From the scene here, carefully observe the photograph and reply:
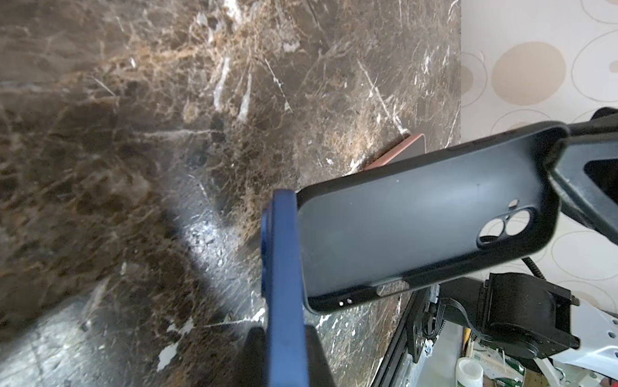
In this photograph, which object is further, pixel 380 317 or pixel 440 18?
pixel 440 18

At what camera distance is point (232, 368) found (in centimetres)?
16.4

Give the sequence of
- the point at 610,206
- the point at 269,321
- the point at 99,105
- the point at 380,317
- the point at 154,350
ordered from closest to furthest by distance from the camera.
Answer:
1. the point at 269,321
2. the point at 99,105
3. the point at 154,350
4. the point at 610,206
5. the point at 380,317

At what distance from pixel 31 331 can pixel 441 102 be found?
499 mm

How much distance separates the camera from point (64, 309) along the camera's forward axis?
0.315 feet

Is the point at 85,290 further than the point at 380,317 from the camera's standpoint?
No

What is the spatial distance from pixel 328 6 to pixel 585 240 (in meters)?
0.712

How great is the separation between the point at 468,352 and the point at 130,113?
924 mm

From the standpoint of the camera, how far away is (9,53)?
7.6 cm

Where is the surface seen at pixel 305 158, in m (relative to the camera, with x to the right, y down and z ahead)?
(-0.003, -0.022, 0.199)

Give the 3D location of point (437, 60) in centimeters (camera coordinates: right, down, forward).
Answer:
(17.4, -17.2, 43.2)

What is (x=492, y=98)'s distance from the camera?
623 millimetres

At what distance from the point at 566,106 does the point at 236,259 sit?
658mm

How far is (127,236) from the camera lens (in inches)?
4.32

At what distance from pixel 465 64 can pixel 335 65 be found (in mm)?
512

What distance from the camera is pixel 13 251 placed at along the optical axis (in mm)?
83

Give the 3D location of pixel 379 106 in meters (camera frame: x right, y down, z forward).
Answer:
(0.063, -0.075, 0.288)

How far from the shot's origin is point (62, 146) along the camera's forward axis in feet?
0.293

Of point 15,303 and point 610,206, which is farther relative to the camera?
point 610,206

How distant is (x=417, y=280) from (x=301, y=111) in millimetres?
112

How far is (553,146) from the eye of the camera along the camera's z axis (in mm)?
168

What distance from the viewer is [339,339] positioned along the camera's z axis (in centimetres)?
26.9

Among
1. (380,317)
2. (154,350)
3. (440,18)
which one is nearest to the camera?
(154,350)
